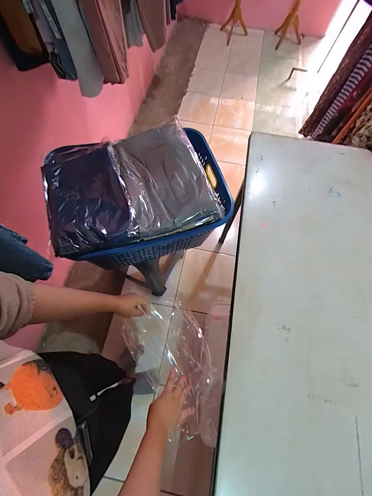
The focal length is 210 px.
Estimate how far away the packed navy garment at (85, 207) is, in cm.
62.7
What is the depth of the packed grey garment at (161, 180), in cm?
65.2
